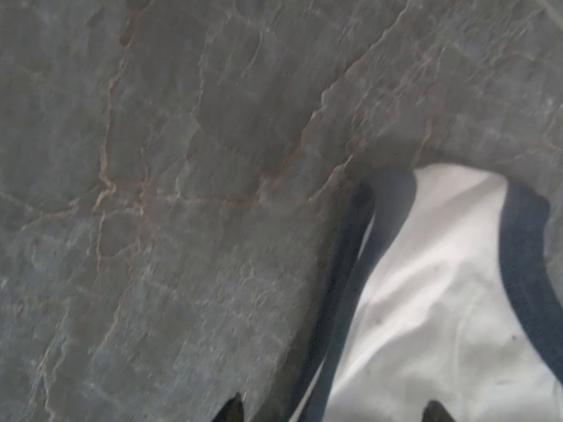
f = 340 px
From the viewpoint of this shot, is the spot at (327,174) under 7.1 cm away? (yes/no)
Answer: no
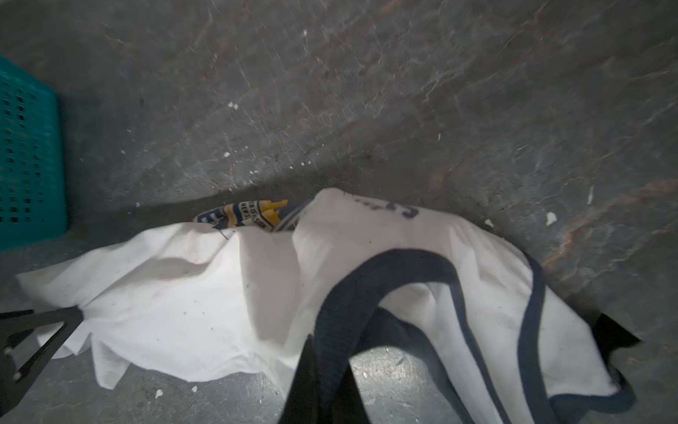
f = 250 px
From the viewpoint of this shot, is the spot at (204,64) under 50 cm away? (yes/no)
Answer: yes
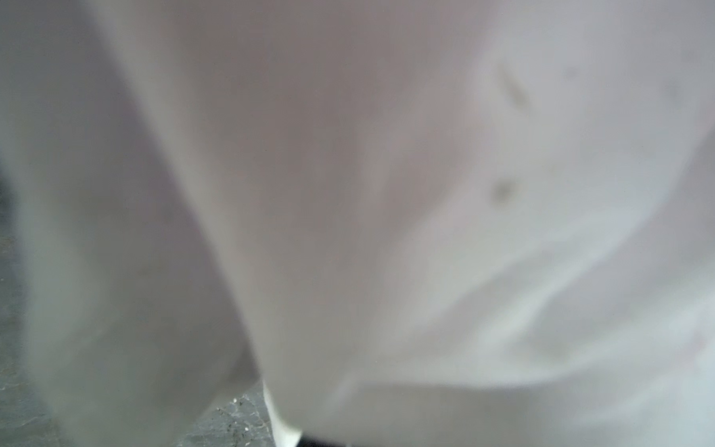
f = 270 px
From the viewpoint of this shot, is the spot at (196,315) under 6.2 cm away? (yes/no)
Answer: no
